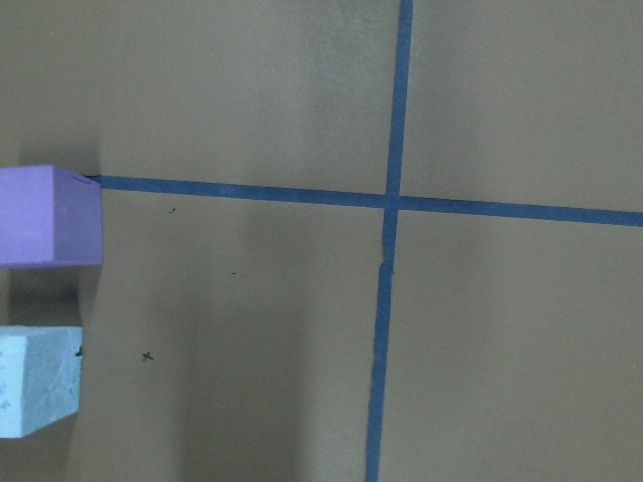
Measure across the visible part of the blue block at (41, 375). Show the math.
True size ~ 6.2 cm
Edges: (41, 327), (41, 428)
Size in the image = 428 - 327 = 101 px
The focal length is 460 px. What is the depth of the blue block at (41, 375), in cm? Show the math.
Depth = focal length * true size / size in the image = 460 * 6.2 / 101 = 28.2 cm
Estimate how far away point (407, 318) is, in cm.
32.9
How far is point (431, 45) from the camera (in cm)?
34.5
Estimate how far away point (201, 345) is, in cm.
33.1
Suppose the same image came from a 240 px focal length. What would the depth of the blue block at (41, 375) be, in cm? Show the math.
Depth = focal length * true size / size in the image = 240 * 6.2 / 101 = 14.7 cm
